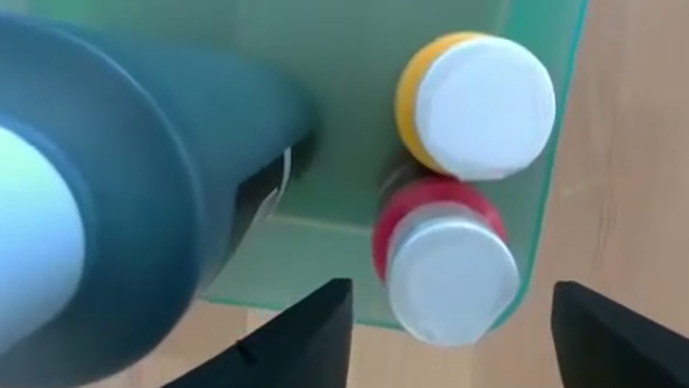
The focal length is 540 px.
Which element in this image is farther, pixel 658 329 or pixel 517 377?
pixel 517 377

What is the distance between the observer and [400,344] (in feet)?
0.713

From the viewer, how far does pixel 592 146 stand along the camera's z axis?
0.197 m

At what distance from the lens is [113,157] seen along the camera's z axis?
2.58 inches

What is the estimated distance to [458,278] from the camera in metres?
0.104

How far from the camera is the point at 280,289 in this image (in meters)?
0.215

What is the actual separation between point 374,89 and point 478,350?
0.114 m

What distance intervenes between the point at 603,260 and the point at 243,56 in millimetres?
160

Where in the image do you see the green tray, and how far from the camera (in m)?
(562, 7), 0.187 m

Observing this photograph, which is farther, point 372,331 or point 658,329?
point 372,331

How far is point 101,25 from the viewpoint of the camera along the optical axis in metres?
0.199

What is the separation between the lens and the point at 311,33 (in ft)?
0.639

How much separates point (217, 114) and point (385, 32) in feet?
0.390

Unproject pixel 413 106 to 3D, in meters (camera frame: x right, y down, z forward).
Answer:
(0.014, -0.017, 0.103)

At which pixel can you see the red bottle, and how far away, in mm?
[440, 253], 104 mm

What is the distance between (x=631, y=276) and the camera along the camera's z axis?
20.6 centimetres

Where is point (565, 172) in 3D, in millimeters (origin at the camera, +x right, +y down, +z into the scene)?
(86, -8, 199)

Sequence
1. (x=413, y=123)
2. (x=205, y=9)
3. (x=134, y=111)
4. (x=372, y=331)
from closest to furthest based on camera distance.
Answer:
(x=134, y=111) < (x=413, y=123) < (x=205, y=9) < (x=372, y=331)

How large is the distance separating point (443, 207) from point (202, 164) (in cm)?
5.9

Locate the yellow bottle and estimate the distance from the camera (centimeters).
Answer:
[478, 104], 9.9 centimeters
